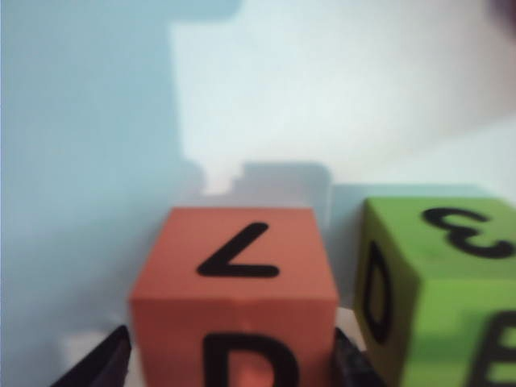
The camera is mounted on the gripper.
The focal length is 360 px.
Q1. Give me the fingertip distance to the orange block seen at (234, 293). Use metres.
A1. ~0.019 m

